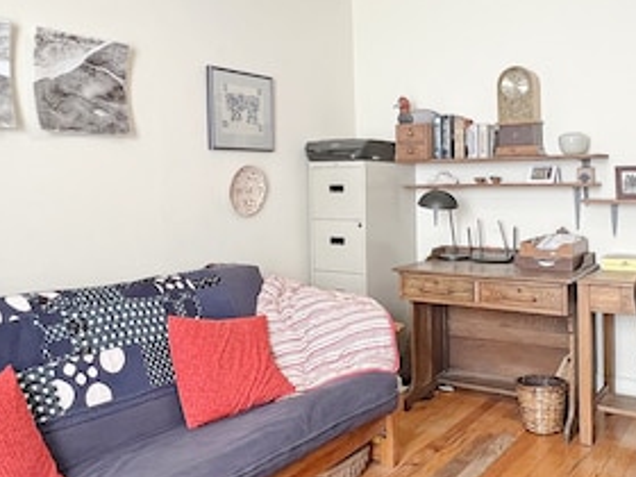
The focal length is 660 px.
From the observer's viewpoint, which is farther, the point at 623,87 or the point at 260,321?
the point at 623,87

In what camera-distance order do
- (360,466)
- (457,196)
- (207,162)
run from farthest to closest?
1. (457,196)
2. (207,162)
3. (360,466)

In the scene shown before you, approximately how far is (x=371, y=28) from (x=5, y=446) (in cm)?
321

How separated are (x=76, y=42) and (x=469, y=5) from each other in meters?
2.16

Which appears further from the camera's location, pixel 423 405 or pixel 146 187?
pixel 423 405

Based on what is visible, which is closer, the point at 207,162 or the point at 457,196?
the point at 207,162

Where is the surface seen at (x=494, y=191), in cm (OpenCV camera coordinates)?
(103, -26, 376)

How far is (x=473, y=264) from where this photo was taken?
3.52 meters

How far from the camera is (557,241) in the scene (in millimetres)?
3232

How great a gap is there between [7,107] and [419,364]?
231 centimetres

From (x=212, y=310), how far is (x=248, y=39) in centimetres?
149

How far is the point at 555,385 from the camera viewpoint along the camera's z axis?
10.1ft

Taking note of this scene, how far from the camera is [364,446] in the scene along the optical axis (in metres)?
2.70

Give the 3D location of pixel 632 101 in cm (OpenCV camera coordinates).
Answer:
(162, -70, 328)

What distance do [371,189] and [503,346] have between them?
118 centimetres

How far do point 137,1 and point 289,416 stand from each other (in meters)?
1.88

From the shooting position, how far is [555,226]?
356cm

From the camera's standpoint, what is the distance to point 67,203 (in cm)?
270

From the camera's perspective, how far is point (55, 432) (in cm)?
213

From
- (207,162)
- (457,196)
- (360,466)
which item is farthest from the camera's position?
(457,196)

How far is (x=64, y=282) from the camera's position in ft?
8.86

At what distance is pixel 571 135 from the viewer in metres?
3.36

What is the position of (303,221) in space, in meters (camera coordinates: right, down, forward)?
(-0.06, -0.09, 3.81)
